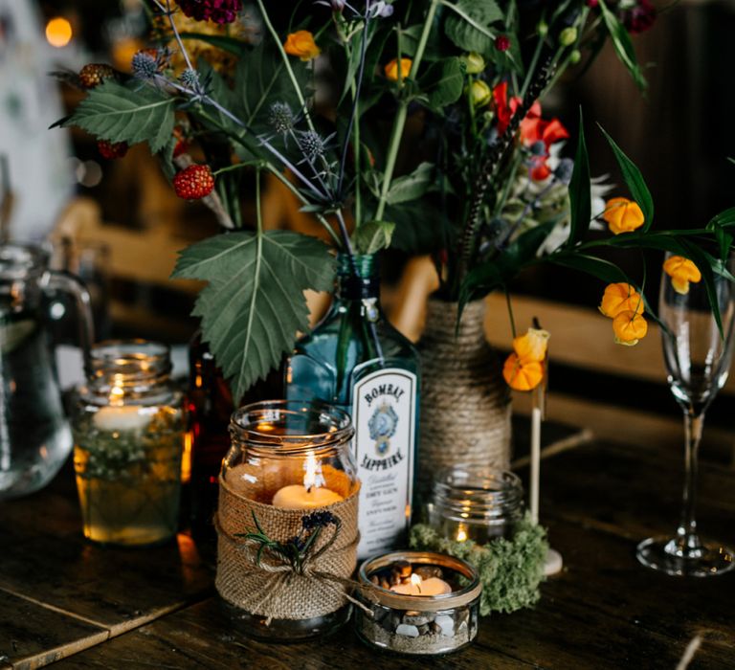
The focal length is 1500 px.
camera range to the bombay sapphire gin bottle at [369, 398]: 1.23 m
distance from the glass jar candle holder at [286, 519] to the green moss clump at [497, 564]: 0.18 m
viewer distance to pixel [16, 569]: 1.25 m
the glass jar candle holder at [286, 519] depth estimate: 1.13 m
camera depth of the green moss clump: 1.20 m
